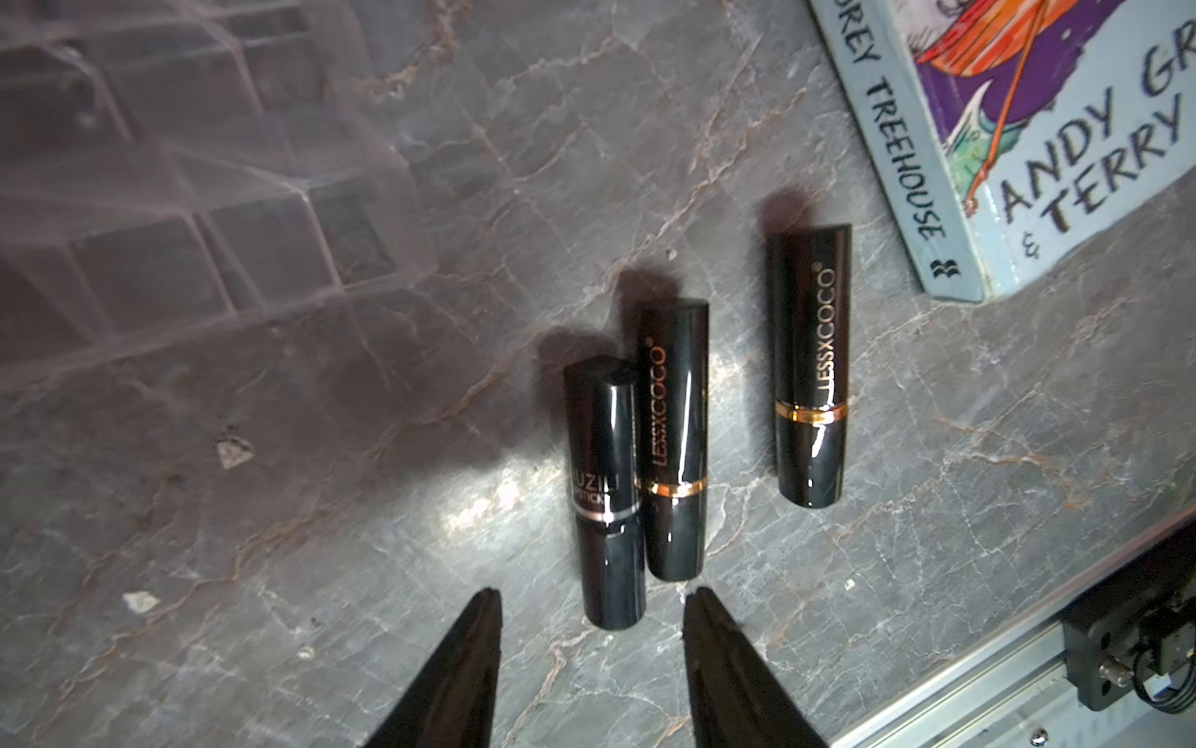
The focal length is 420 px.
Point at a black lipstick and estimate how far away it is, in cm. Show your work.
Pixel: (600, 380)
Edge pixels: (571, 494), (636, 490)
Size in the image = sqrt((636 - 571)**2 + (494 - 490)**2) = 65 px
Actual size ~ 1.8 cm
Depth = focal length * actual size / size in the image = 420 * 1.8 / 65 = 11.6 cm
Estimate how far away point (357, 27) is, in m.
0.091
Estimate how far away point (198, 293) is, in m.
0.097
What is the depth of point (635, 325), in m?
0.123
